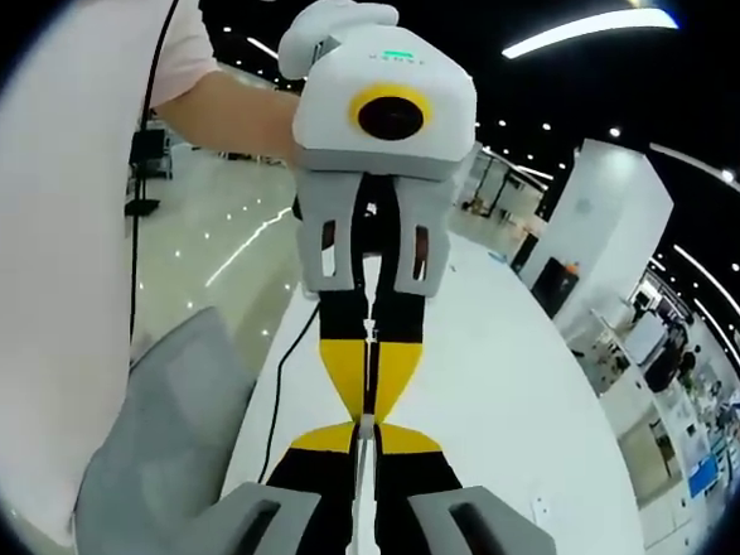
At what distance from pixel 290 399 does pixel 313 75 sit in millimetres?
447

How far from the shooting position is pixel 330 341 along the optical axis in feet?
0.385

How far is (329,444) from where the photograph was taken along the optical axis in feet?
0.260

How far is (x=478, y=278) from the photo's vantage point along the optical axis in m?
1.202

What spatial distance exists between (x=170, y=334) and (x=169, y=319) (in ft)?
5.616

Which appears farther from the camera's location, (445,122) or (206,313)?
(206,313)

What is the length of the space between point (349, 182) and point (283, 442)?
38.2 cm

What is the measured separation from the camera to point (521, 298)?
3.962ft

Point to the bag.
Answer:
(366,435)

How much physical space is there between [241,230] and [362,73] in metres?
3.172

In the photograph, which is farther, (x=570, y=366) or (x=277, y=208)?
(x=277, y=208)

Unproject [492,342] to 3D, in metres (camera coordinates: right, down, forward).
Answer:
(0.393, 0.202, 0.771)

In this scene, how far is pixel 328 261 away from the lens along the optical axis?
0.397 feet

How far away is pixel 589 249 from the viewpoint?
2023 millimetres

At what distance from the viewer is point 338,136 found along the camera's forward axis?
0.291 ft

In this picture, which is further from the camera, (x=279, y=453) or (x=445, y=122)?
(x=279, y=453)

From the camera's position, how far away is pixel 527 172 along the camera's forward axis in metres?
5.083

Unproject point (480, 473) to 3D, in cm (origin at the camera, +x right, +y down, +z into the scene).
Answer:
(21.6, 36.7, 37.1)
